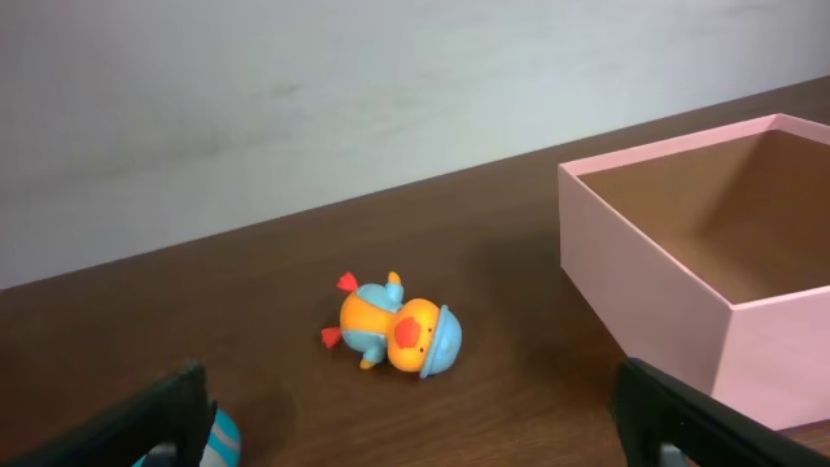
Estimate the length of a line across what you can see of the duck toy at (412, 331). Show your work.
True size ≈ 9.6 cm
Edge pixels: (341, 308), (460, 347)
Size in pixels = √((460 − 341)² + (347 − 308)²) = 125 px
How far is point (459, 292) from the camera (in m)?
0.389
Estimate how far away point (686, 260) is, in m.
0.363
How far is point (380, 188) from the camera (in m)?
0.626
